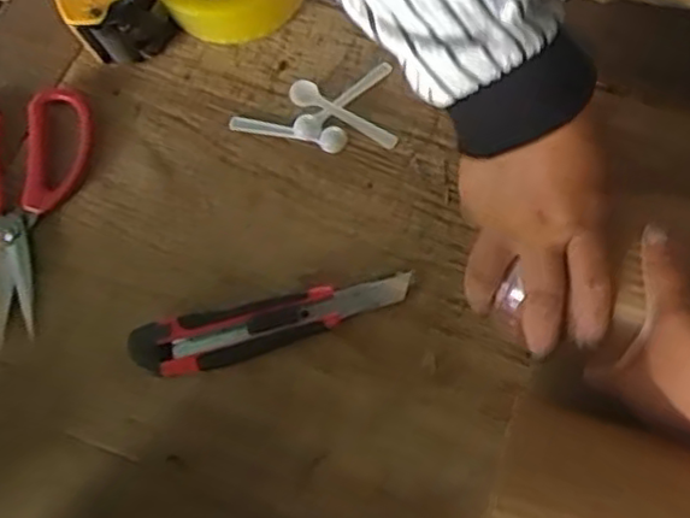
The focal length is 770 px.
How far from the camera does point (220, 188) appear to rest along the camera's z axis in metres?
0.605

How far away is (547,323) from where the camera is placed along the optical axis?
0.421 m

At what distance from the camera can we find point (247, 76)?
0.629 meters

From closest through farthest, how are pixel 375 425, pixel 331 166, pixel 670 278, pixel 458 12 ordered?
1. pixel 458 12
2. pixel 670 278
3. pixel 375 425
4. pixel 331 166

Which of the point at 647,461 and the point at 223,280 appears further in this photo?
the point at 223,280

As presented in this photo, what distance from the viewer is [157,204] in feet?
2.012

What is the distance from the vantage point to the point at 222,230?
592 mm

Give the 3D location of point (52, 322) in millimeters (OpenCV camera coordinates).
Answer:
(-196, 40, 596)

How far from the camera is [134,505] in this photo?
0.548 metres

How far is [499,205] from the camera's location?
41.5cm

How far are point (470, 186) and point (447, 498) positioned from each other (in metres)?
0.212

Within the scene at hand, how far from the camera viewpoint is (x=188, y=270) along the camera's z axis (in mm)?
588

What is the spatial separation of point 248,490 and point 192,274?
0.154 metres

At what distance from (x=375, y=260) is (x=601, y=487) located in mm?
235

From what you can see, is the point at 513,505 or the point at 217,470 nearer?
the point at 513,505

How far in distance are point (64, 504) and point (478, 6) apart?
0.411 m

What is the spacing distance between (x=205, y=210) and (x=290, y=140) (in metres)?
0.081

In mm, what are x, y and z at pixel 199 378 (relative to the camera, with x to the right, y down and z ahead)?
(-92, 77, 557)

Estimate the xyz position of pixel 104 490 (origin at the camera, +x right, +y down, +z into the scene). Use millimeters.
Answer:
(-146, 144, 553)

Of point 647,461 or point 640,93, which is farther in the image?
point 640,93

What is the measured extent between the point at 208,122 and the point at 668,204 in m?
0.363

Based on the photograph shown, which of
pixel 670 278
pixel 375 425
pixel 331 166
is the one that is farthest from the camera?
pixel 331 166

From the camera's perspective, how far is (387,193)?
1.897ft
